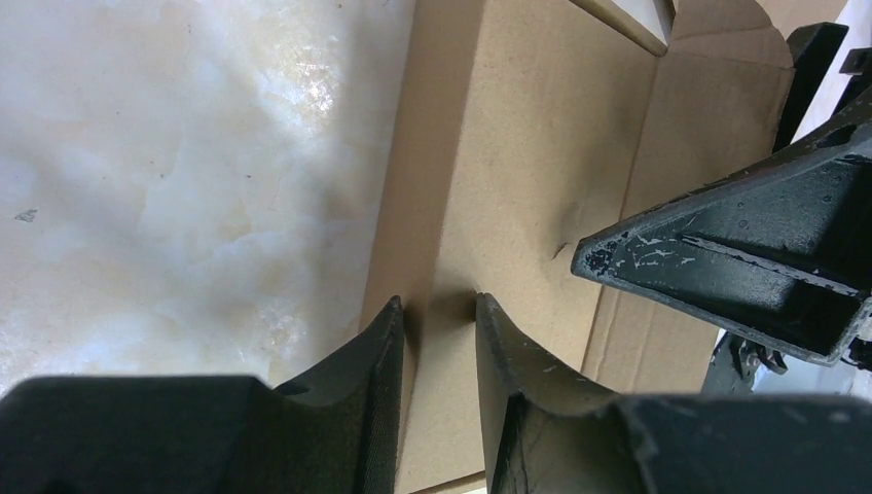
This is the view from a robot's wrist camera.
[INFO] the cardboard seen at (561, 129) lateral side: right
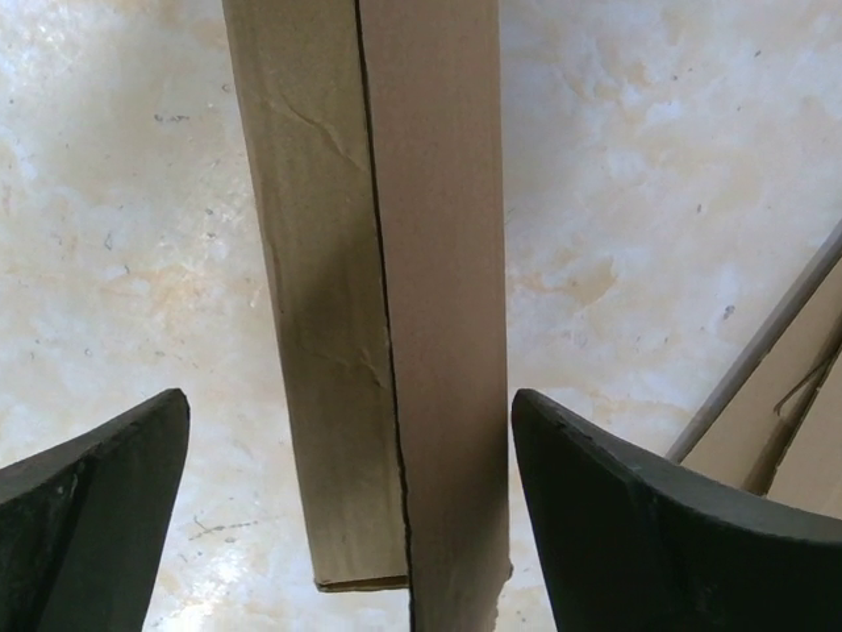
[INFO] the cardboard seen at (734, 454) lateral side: right
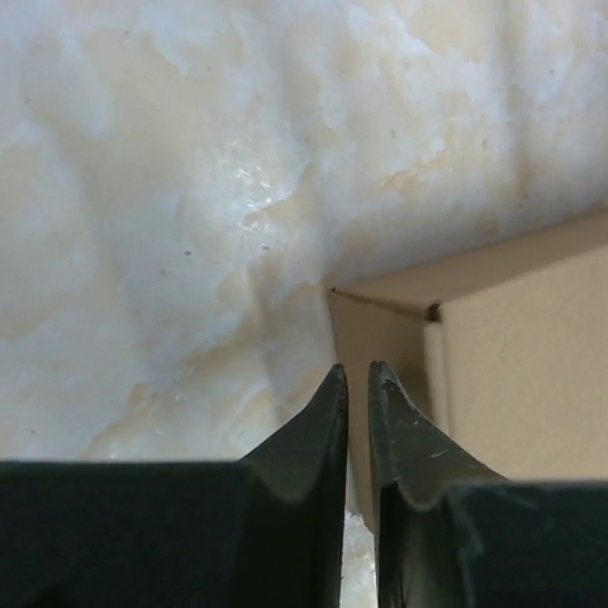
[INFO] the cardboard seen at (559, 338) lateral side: right
